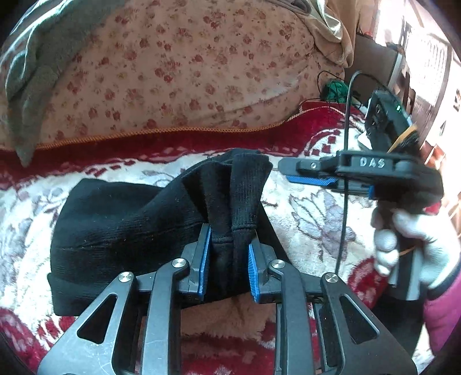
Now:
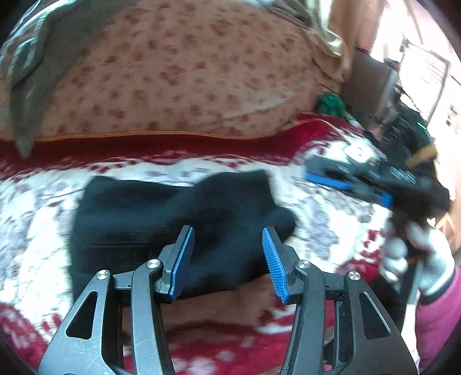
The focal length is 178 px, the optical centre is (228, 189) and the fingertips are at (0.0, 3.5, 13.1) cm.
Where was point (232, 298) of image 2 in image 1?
[231, 307]
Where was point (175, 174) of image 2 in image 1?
[172, 172]
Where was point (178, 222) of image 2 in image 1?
[161, 223]
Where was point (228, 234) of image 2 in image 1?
[222, 235]
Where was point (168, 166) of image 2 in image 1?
[166, 164]
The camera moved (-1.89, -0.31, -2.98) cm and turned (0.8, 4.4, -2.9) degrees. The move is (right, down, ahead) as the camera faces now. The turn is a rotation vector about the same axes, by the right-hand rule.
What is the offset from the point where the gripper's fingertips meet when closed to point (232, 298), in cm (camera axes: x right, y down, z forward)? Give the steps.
Match in image 1: (231, 307)
Lens distortion: noticeable, but triangulation still works here
Without the rotation = (231, 307) rotated by (-0.8, -4.4, 2.9) degrees = (211, 311)
Parallax in x = 211 - 232 = -21 px
Pixels from centre = 211 - 228 = -17 px
Depth = (focal length · move right - pixels from centre · move ahead) / parallax = (178 · (-1.89) - (-17) · (-2.98)) / (-21) = (-336.42 - 50.66) / (-21) = -387.08 / (-21) = 18.4 cm
Right of the camera ≈ 0.6 cm
Down from the camera ≈ 13.1 cm
Offset = (right, down, depth) - fingertips = (0.6, 13.1, 18.4) - (0.0, 3.5, 13.1) = (0.6, 9.6, 5.3) cm
If I closed now, would that point be between the fingertips? no
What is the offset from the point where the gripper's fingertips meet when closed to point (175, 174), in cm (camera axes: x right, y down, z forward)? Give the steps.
Match in image 1: (172, 172)
Lens distortion: small
Without the rotation = (172, 172) rotated by (-0.8, -4.4, 2.9) degrees = (158, 171)
Parallax in x = 158 - 175 = -17 px
Pixels from centre = 158 - 228 = -70 px
Depth = (focal length · move right - pixels from centre · move ahead) / parallax = (178 · (-1.89) - (-70) · (-2.98)) / (-17) = (-336.42 - 208.6) / (-17) = -545.02 / (-17) = 32.1 cm
Right of the camera ≈ -9.9 cm
Down from the camera ≈ -2.6 cm
Offset = (right, down, depth) - fingertips = (-9.9, -2.6, 32.1) - (0.0, 3.5, 13.1) = (-9.9, -6.1, 19.0) cm
If I closed now, would that point be between the fingertips? no
